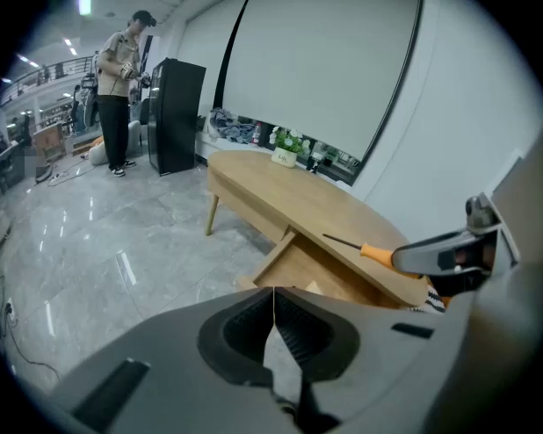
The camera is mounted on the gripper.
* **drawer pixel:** <305, 271>
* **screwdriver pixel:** <367, 251>
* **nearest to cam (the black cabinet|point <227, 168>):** Point <227, 168>
